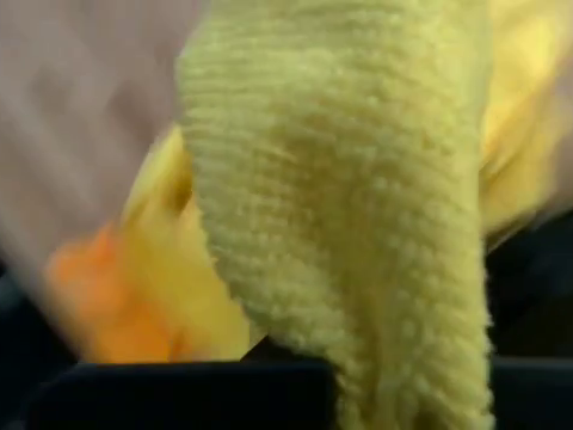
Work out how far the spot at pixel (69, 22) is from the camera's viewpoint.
about 35.6 centimetres
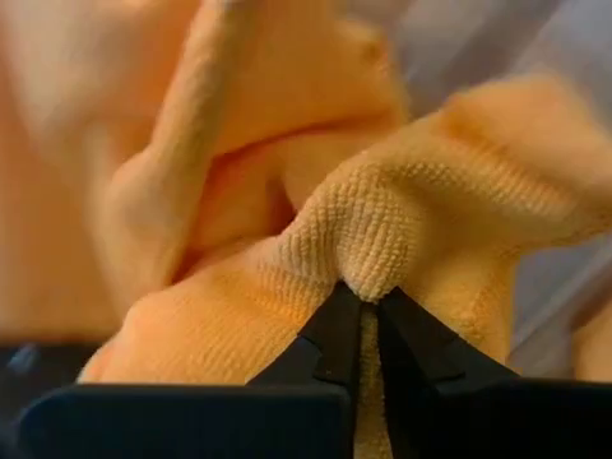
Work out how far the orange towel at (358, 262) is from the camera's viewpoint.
about 9.3 centimetres
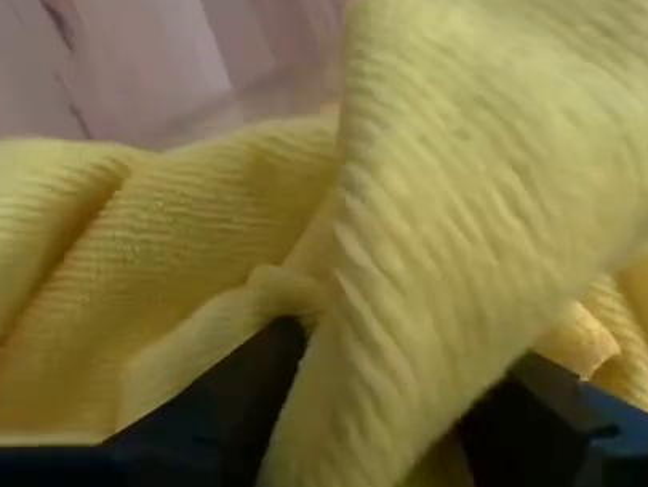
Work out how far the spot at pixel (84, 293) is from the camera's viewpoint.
about 12.1 centimetres
